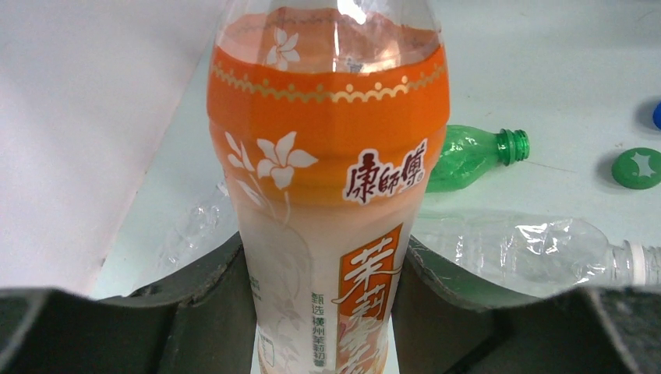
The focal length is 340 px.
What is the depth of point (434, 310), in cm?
7.9
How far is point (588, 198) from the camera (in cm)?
26.1
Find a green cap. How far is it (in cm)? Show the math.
Pixel: (637, 165)
Endpoints: (636, 148), (636, 188)
Apparent size = 188 - 148 = 40 px
Physical size ~ 3.0 cm
Depth = focal length * physical size / apparent size = 340 * 3.0 / 40 = 25.5 cm
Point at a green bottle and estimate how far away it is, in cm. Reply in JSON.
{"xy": [475, 148], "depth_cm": 28.4}
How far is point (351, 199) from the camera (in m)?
0.072
